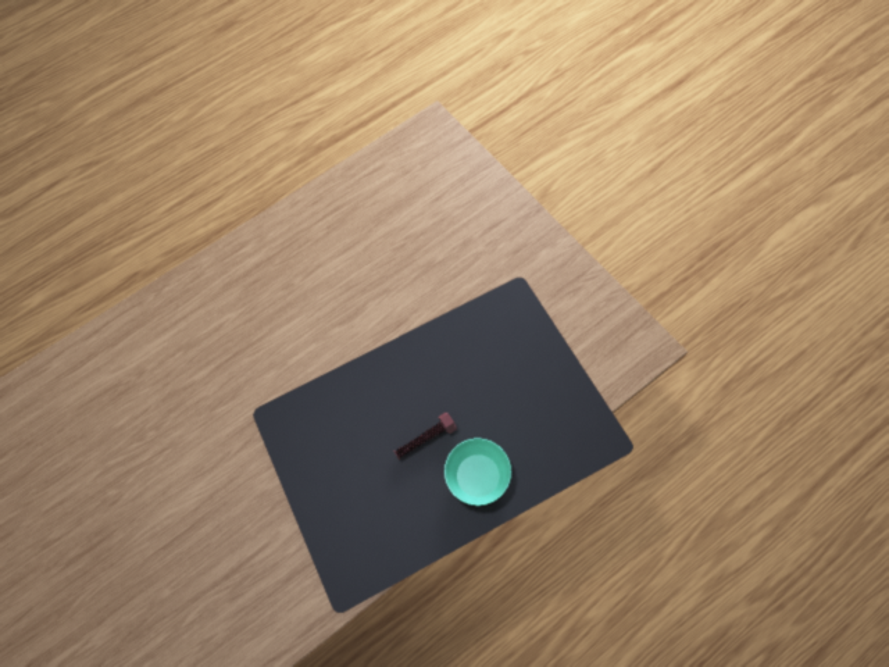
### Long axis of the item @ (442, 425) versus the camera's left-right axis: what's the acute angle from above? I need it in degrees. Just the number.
32

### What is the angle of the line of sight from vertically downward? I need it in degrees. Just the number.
23

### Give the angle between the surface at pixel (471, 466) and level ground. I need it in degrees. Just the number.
1

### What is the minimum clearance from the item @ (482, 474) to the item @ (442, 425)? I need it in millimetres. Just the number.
38

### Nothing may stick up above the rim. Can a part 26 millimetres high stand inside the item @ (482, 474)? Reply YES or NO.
YES.

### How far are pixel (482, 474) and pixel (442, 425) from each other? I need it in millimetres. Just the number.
106

